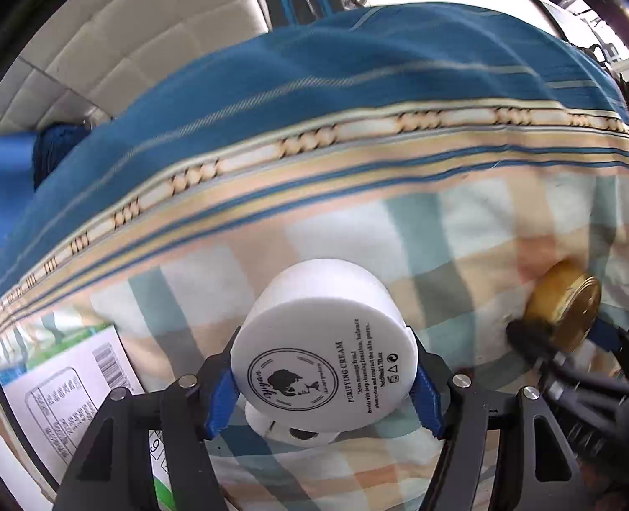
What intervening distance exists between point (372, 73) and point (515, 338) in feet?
0.53

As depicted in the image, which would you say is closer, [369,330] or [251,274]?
[369,330]

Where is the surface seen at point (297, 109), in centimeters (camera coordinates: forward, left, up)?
(9.8, 0.8, 6.3)

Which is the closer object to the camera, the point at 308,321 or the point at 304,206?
the point at 308,321

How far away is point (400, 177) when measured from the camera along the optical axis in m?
0.10

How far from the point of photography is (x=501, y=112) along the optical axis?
8.4 centimetres

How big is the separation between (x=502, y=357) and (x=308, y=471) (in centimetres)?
15.4

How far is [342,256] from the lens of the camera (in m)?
0.11

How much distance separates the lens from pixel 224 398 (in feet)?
0.25

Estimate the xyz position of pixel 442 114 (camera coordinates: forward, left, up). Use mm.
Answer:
(92, -57, 63)

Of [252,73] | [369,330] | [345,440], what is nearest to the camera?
[369,330]

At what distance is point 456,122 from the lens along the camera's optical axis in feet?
0.30

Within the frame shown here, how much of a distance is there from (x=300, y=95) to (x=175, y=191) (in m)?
0.07

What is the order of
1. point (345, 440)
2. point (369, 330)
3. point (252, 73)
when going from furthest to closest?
point (345, 440) > point (252, 73) > point (369, 330)

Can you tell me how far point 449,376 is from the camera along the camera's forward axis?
7.4 centimetres

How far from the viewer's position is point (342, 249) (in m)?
0.11

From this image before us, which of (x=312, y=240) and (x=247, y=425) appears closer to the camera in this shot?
(x=312, y=240)

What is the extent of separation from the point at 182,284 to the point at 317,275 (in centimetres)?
7.6

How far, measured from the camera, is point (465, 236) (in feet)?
0.35

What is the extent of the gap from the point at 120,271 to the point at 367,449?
0.19 meters

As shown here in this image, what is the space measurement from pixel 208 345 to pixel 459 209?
0.471 ft

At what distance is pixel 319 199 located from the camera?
107 mm

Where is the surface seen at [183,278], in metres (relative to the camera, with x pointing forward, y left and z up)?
(0.118, 0.066, -0.011)
